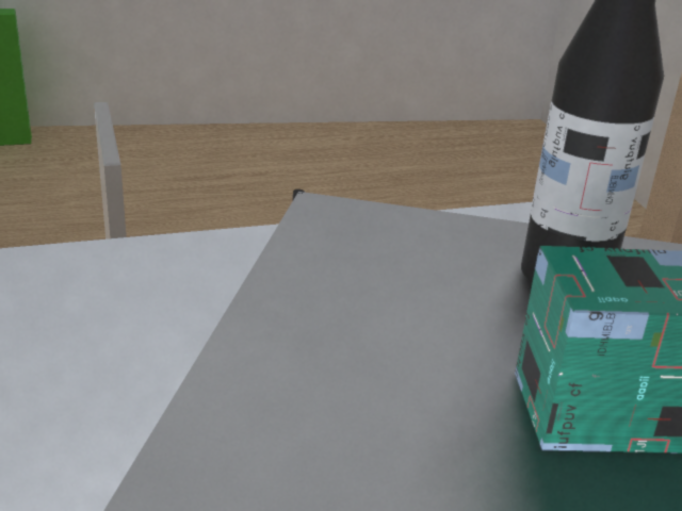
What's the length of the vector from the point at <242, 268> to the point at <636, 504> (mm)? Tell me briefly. roughly 846 mm
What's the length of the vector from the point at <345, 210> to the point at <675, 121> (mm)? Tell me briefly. roughly 1746 mm
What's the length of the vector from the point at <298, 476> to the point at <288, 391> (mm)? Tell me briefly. roughly 61 mm
